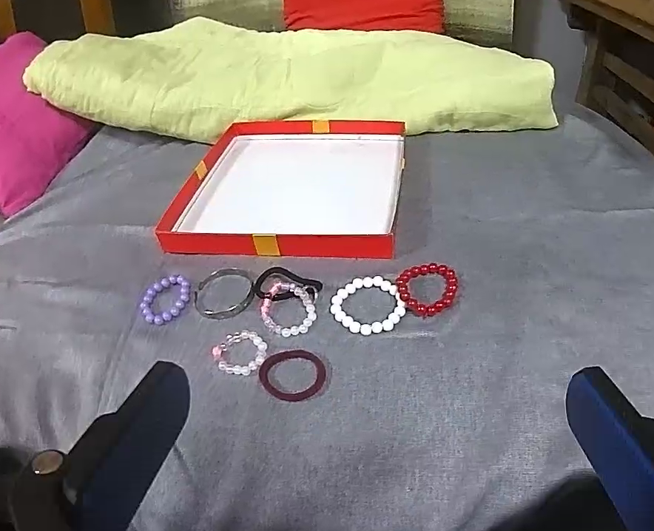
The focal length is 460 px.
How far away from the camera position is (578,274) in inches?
16.05

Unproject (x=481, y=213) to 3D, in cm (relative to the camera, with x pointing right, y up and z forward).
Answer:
(17.7, 5.9, 49.9)

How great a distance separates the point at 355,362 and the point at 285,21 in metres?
1.07

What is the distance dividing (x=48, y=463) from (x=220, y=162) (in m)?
0.60

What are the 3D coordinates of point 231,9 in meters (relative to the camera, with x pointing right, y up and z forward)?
(-0.288, 0.712, 1.116)

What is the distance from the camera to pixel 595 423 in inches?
3.48

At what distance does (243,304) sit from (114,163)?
0.42 m

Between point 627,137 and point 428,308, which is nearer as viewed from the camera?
point 428,308

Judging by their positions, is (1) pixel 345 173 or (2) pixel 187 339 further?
(1) pixel 345 173

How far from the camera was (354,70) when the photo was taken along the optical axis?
0.69 meters

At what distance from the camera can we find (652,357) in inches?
12.81

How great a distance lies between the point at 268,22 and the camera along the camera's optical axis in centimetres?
113.5

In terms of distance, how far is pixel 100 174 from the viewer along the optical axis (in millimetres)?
648

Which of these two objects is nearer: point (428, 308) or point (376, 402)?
point (376, 402)

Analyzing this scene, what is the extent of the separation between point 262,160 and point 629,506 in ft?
1.99

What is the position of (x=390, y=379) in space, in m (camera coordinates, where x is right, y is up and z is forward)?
(0.049, -0.091, 0.351)

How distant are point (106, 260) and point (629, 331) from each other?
566mm

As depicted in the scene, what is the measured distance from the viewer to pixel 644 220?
0.46 m

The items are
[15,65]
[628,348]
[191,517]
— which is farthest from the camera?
[15,65]

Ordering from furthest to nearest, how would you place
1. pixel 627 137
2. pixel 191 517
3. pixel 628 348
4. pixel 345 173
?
1. pixel 627 137
2. pixel 345 173
3. pixel 628 348
4. pixel 191 517

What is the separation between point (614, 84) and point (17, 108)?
1427mm

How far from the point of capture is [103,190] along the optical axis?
24.23 inches

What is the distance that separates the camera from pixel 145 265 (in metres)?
0.49
